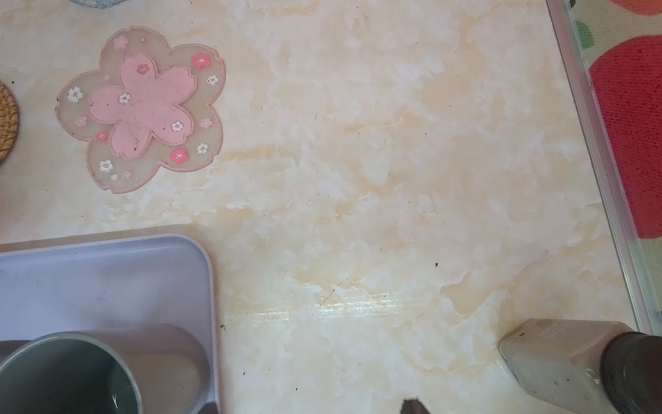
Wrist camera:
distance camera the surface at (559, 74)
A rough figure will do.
35 cm
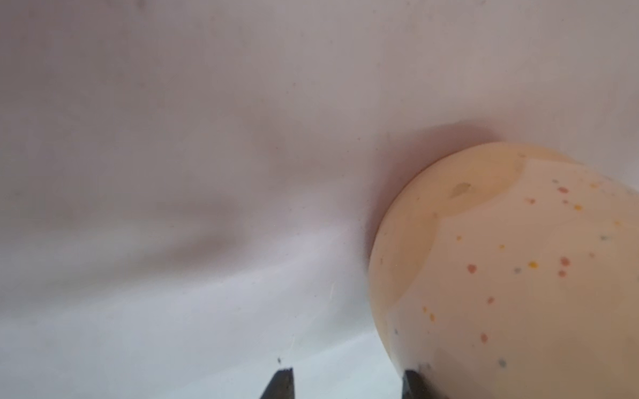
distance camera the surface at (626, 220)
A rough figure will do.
7 cm
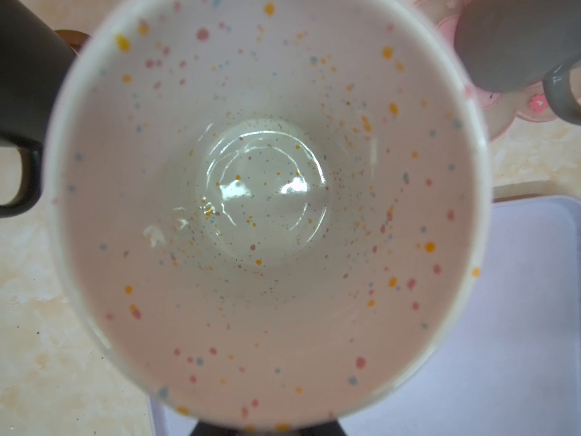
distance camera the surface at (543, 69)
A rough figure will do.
17 cm
